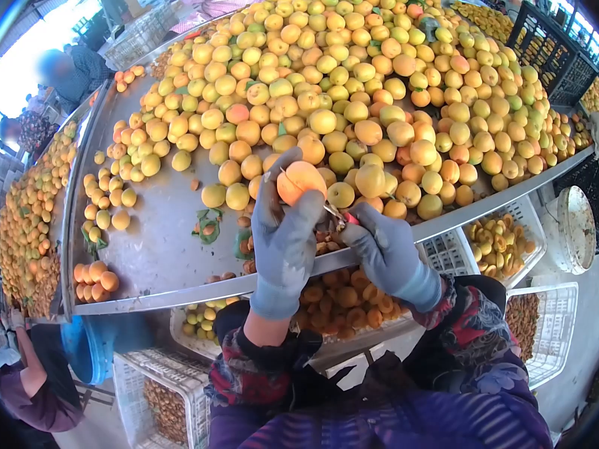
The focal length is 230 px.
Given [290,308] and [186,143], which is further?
[186,143]

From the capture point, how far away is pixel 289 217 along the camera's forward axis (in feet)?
0.641

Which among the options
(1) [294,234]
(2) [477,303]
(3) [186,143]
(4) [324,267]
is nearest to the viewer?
(1) [294,234]

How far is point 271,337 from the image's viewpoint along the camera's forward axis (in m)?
0.237

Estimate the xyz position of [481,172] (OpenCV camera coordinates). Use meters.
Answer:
(0.392, -0.108, 0.369)

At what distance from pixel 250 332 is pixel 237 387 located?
0.083m

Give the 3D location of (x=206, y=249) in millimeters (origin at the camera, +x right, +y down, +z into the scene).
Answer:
(-172, 47, 403)

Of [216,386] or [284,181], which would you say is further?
[216,386]

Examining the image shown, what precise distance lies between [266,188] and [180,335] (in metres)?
0.786

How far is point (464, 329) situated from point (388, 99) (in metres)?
0.443

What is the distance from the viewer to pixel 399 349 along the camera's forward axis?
65.1 cm

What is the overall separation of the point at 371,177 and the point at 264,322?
9.43 inches

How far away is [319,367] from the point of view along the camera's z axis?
669 millimetres

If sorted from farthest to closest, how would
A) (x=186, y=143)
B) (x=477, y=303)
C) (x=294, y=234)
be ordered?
(x=186, y=143)
(x=477, y=303)
(x=294, y=234)

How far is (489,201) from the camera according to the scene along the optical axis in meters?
0.292

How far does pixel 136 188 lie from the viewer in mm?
485

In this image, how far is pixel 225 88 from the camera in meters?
0.406

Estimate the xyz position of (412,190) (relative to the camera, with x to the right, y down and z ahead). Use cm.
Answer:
(18.5, -5.5, 34.1)

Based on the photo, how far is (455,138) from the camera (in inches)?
13.83

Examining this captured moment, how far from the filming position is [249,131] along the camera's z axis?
0.421 m

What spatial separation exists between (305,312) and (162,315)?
0.708 meters

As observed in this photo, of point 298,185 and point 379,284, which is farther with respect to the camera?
point 379,284

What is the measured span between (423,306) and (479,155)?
0.356 m
